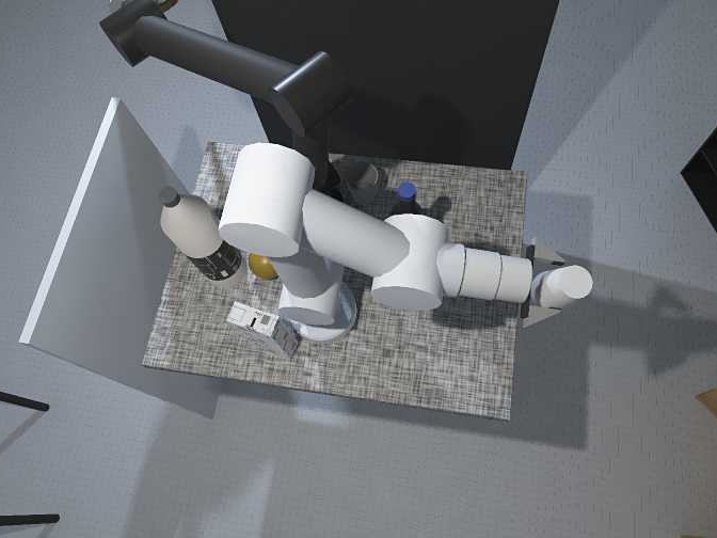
If I drew a straight line from the box at column 263, row 330 to the bottle at column 201, row 237, how long would it be? Round it.
around 8 in
If you measured straight from the cup at column 560, row 287 to the spot at pixel column 249, row 334 with a ruler, what would you get? Round it.
around 21 in
I want to know how far the bottle at column 201, row 237 is from the camera. Round it.
around 39 in
How far is the box at column 263, row 330 from where the picture was taken? Round it.
around 39 in
